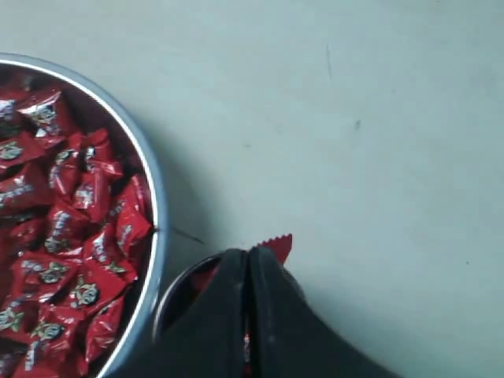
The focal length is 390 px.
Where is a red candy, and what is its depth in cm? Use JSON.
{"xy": [24, 192], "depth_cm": 22.1}
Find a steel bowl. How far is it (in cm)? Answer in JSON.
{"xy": [95, 108], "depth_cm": 23.9}
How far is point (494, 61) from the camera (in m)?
0.314
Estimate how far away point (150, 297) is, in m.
0.198
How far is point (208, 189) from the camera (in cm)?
26.1
